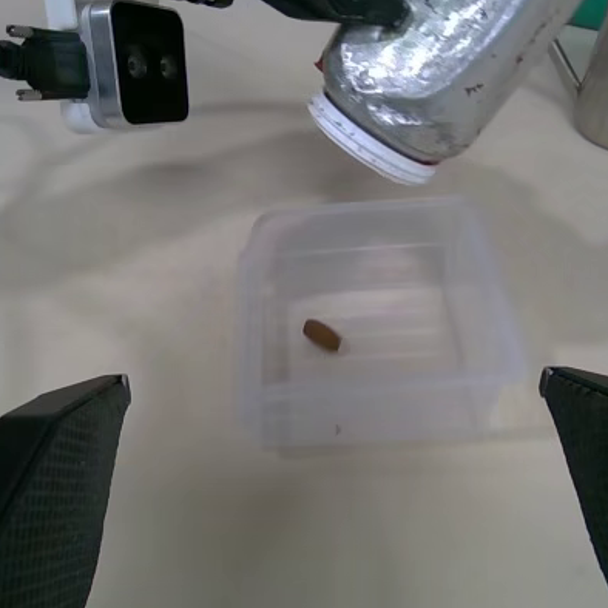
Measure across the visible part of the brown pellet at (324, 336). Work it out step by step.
True size ≈ 2.0 cm
Opposite edges: (304, 325), (340, 346)
Apparent size = √((340 − 304)² + (346 − 325)²) = 42 px
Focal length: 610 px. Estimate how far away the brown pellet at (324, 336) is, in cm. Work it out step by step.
Depth = focal length × true size / apparent size = 610 × 2.0 / 42 = 29.0 cm
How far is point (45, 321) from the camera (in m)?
0.329
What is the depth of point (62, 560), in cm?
7.3
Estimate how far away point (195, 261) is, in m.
0.349
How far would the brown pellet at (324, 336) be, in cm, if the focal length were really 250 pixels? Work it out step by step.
Depth = focal length × true size / apparent size = 250 × 2.0 / 42 = 11.9 cm
